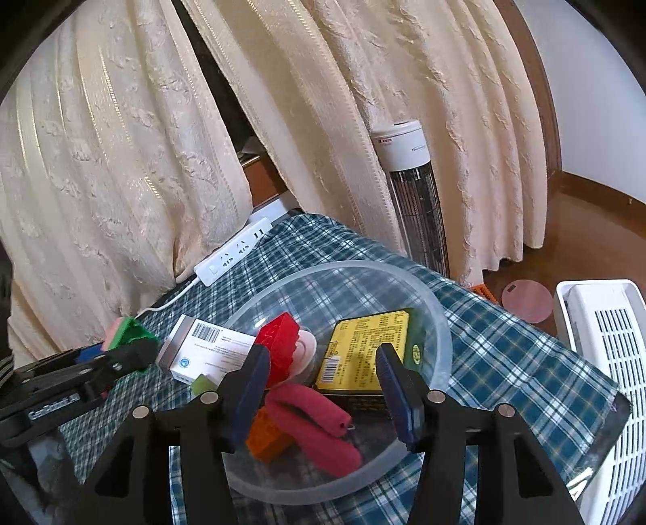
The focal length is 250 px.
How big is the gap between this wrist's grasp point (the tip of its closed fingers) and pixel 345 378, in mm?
32

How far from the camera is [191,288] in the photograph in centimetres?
48.7

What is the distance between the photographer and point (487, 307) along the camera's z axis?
0.176 metres

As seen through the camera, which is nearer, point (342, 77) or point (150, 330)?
point (342, 77)

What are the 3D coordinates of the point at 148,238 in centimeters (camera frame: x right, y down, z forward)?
(-36.7, -9.5, 41.9)

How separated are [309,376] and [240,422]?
106mm

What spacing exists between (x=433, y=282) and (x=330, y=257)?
0.156 metres

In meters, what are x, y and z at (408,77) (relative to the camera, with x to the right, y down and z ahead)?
(0.238, -0.586, 0.494)

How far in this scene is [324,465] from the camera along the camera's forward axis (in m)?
0.116

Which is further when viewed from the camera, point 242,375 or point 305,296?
point 305,296

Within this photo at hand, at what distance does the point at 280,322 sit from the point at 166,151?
0.492m

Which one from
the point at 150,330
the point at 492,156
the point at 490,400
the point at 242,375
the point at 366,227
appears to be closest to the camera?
the point at 242,375

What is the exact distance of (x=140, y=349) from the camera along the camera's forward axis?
12.4 cm

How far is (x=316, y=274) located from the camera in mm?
274

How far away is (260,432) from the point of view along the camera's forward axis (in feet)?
0.504

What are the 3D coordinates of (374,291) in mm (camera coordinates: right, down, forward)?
(51, 8, 251)

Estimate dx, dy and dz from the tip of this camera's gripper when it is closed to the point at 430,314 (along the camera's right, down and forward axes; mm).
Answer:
(73, -15, 33)

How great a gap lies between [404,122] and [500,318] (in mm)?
474

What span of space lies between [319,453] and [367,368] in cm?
5.9

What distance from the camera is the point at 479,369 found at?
14.1cm

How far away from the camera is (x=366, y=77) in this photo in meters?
0.426

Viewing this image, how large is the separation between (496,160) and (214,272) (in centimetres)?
102.8

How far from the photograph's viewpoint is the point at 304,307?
11.07 inches

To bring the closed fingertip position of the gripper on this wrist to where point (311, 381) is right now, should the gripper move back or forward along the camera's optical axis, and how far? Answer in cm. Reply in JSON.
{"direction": "forward", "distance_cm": 4.1}

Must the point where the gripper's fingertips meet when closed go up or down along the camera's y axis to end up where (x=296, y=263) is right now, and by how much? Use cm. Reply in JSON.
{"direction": "up", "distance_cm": 6.7}

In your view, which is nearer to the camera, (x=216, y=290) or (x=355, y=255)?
(x=355, y=255)

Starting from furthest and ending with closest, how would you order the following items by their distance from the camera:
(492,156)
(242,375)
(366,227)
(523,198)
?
(523,198) > (492,156) > (366,227) > (242,375)
